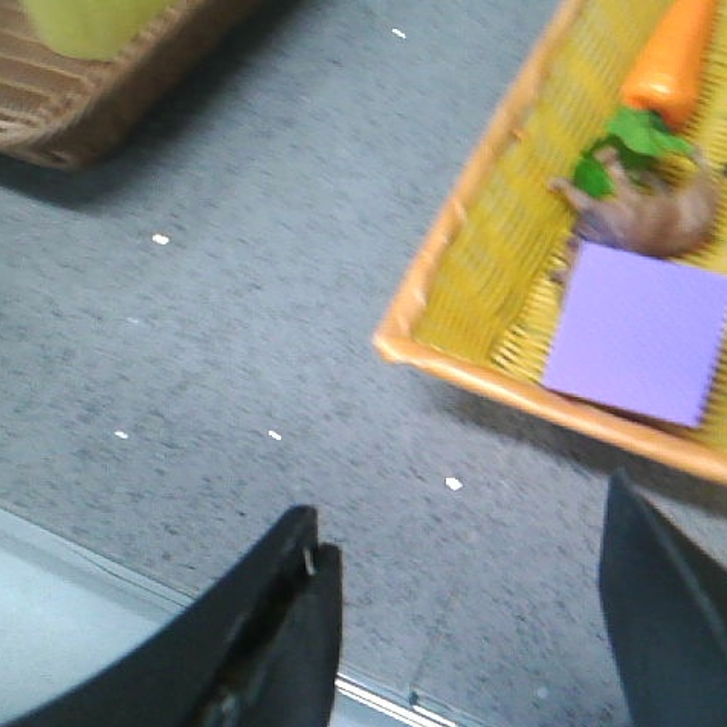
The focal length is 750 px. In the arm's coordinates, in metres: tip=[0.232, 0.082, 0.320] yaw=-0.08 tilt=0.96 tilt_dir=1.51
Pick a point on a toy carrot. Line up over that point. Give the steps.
Toy carrot: at (672, 63)
Spot straight below the gripper: below the image
Error right in the image ≈ 0.114 m
Error up in the image ≈ 0.322 m
Image right, in the arm's axes = (cos(yaw), sin(yaw)) = (cos(-0.08), sin(-0.08)) = (0.997, -0.080)
Image up, in the arm's axes = (-sin(yaw), cos(yaw)) = (0.080, 0.997)
Move = error right * image right + error up * image up = 0.114 * (0.997, -0.080) + 0.322 * (0.080, 0.997) = (0.139, 0.312) m
Goal = tip + move = (0.232, 0.082) + (0.139, 0.312) = (0.371, 0.394) m
Length of the move = sqrt(0.139^2 + 0.312^2) = 0.342 m
Lined up already (within 0.02 m)? 0.342 >= 0.02, so no
